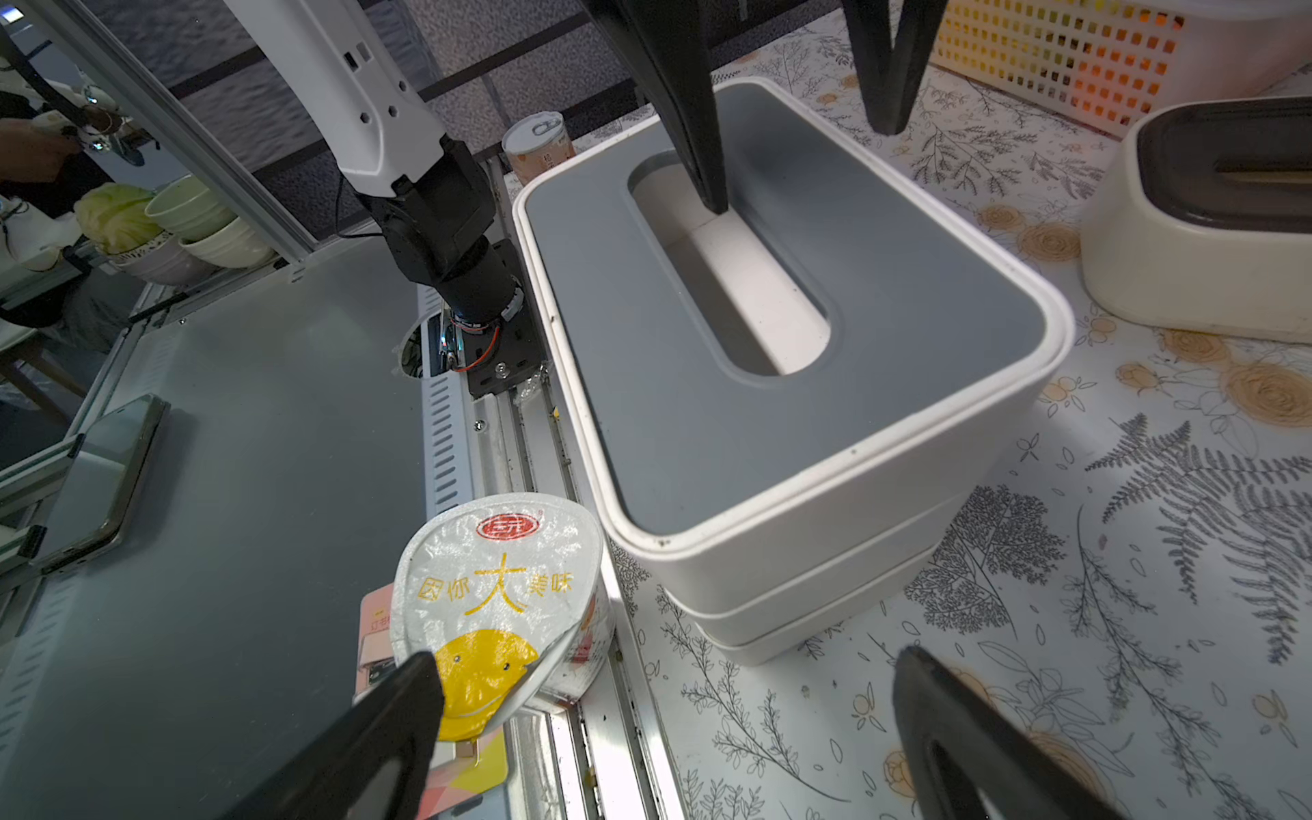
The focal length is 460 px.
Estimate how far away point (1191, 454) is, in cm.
24.5
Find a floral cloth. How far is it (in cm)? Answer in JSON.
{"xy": [1109, 596], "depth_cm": 22.3}
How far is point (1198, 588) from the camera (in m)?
0.217
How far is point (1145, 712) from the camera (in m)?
0.200
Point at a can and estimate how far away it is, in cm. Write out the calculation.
Pixel: (535, 143)
Endpoints: (509, 160), (564, 127)
Span in the image = sqrt((564 - 509)**2 + (160 - 127)**2) = 64 px
Actual span ~ 7.1 cm
Depth = focal length * actual span / span in the image = 460 * 7.1 / 64 = 51.0 cm
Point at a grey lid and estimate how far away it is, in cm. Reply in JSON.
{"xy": [708, 431], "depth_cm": 11.8}
